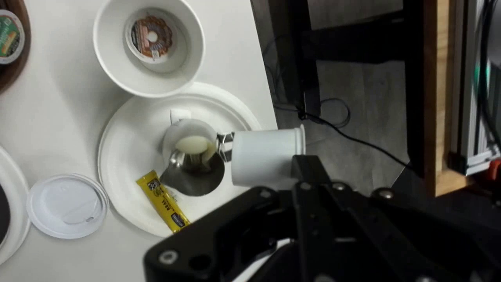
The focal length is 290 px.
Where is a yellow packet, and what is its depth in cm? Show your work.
Position in the image: (167, 208)
Edge pixels: (155, 207), (171, 197)
Size in the image = sqrt((171 - 155)^2 + (207 - 197)^2) = 19 px
Physical size ≈ 2.7 cm
Depth = focal length * physical size / size in the image = 290 * 2.7 / 19 = 41.2 cm
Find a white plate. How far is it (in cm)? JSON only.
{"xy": [129, 157], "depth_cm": 38.9}
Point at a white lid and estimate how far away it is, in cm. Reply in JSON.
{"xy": [67, 203], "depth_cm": 37.9}
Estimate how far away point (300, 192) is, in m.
0.123
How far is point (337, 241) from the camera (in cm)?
9.5
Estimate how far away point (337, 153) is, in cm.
151.3
